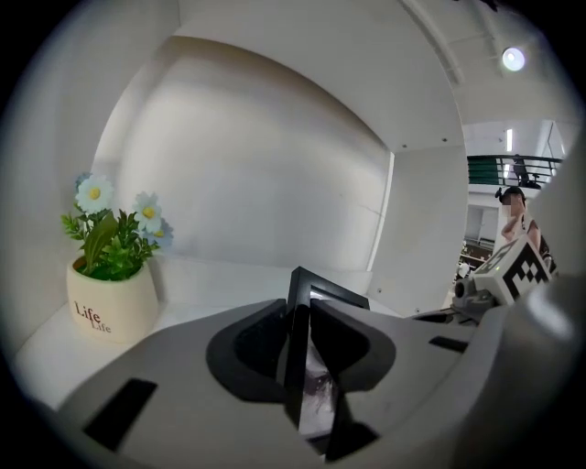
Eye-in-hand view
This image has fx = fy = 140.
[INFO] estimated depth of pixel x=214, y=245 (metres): 0.24
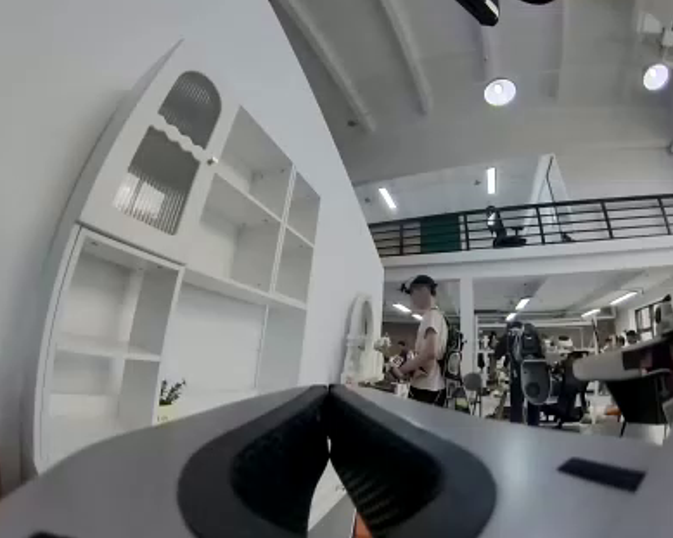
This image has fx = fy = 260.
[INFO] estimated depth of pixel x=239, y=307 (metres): 1.20
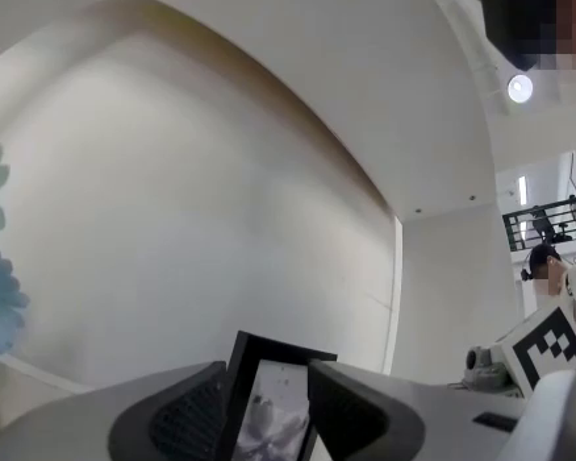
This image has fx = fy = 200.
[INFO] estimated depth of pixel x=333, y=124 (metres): 0.34
